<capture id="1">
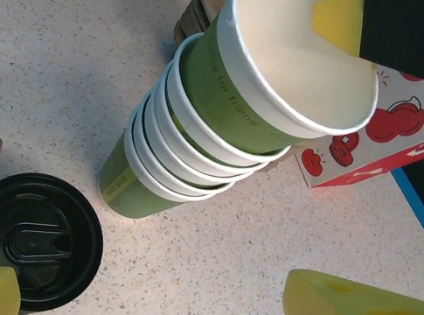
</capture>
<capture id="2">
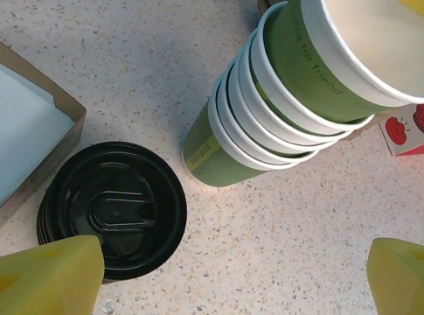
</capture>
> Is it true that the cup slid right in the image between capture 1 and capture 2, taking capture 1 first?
yes
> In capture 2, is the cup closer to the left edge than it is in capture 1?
no
